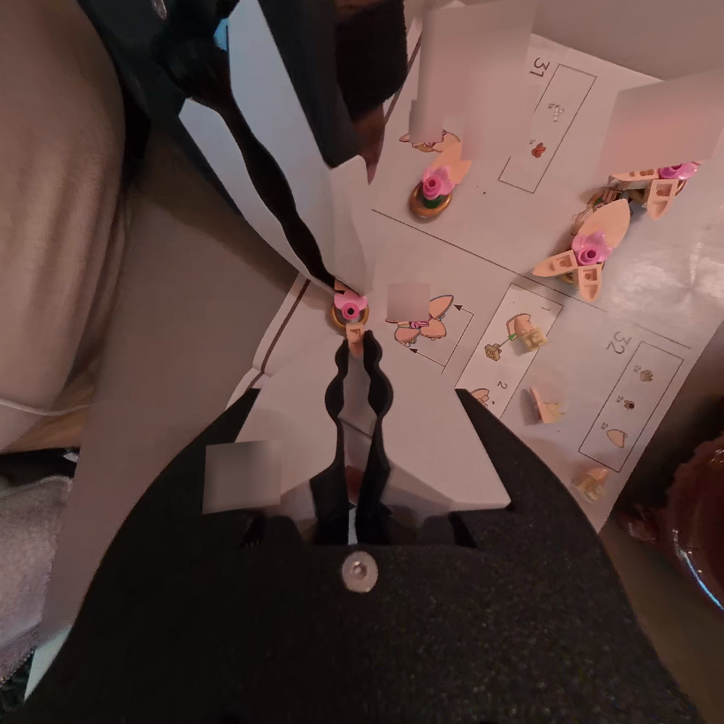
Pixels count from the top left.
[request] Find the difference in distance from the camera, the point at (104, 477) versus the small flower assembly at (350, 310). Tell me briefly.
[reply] Around 0.036 m, I think.
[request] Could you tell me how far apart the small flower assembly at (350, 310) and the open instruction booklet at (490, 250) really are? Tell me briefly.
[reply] Looks like 0.071 m.
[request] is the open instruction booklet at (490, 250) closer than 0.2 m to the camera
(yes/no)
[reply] yes
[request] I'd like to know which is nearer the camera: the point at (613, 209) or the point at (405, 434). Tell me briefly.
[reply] The point at (405, 434) sits closer.
